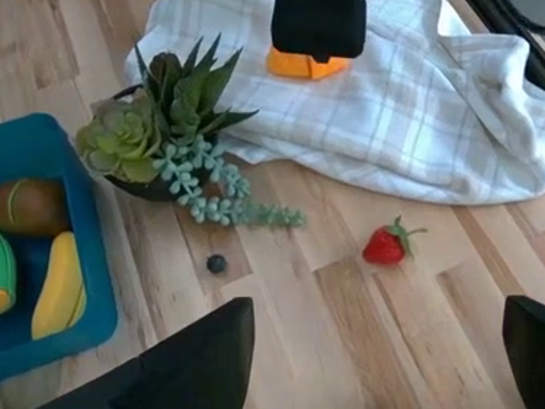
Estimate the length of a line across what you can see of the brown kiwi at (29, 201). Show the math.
True span ~ 4.4 cm
Opposite edges: (29, 179), (29, 236)
Span in the image = 236 - 179 = 57 px
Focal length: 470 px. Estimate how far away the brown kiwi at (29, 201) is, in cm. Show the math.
Distance = focal length * true span / span in the image = 470 * 4.4 / 57 = 36.3 cm
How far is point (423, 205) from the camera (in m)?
0.415
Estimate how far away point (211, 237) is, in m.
0.402
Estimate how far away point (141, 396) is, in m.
0.062
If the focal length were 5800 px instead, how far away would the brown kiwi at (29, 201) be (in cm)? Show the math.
Distance = focal length * true span / span in the image = 5800 * 4.4 / 57 = 447.7 cm
